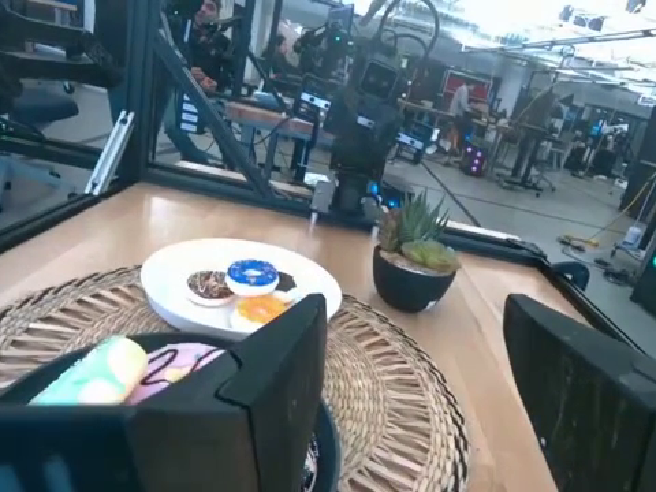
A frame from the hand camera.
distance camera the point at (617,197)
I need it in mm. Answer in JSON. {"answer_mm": 4371}
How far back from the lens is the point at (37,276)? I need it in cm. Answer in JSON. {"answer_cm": 44.2}
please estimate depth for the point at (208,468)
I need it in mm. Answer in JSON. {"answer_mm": 54}
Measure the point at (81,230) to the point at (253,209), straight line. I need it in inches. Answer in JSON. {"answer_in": 10.5}
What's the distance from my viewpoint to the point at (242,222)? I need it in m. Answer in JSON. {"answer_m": 0.690}
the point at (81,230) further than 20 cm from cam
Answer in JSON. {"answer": true}
